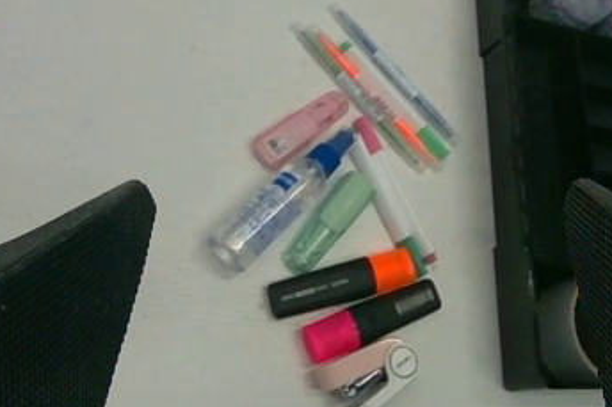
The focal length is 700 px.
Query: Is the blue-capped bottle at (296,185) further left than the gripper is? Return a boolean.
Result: true
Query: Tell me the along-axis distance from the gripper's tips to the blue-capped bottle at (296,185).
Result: 7.8 inches
